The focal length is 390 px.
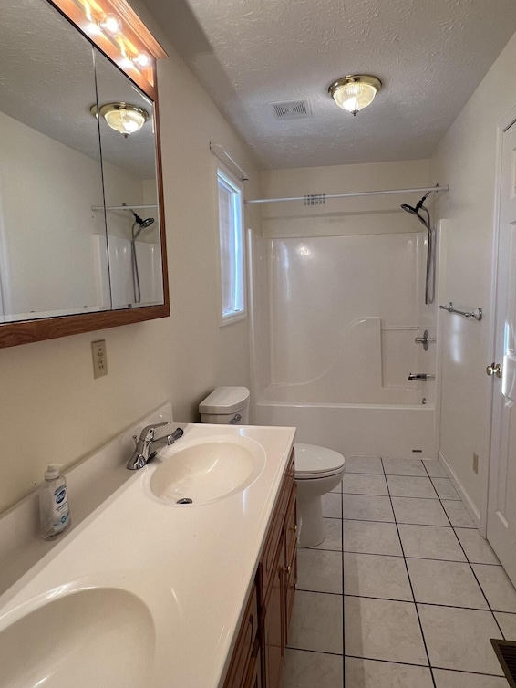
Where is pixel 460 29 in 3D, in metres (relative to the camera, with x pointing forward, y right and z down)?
(1.63, 0.87, -1.34)

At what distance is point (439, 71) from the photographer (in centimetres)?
196

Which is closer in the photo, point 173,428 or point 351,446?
point 173,428

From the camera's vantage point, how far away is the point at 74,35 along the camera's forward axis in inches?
41.7

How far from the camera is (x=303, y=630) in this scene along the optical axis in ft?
5.13

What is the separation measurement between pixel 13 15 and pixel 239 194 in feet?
6.72

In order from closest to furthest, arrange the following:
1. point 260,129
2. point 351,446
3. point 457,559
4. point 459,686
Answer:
1. point 459,686
2. point 457,559
3. point 260,129
4. point 351,446

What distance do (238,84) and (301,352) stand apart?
2261mm

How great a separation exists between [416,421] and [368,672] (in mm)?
1910

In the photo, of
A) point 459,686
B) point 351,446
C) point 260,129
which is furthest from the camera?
point 351,446

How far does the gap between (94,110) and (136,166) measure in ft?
0.72

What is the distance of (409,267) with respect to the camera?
3.46 metres

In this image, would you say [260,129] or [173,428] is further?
[260,129]

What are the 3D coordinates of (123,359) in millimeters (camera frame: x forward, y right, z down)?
(1355, -459, 55)

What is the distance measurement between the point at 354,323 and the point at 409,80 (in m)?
1.97

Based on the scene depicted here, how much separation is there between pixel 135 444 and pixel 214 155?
66.2 inches

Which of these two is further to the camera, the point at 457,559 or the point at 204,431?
the point at 457,559

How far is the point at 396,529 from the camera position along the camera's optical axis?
7.09 ft

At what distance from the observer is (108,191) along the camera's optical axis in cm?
122

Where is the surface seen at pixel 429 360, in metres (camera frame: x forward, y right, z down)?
(3.22, 1.44, 0.14)

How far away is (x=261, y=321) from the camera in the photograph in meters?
3.49

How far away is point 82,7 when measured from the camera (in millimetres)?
1070

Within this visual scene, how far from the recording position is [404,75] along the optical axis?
6.56 feet
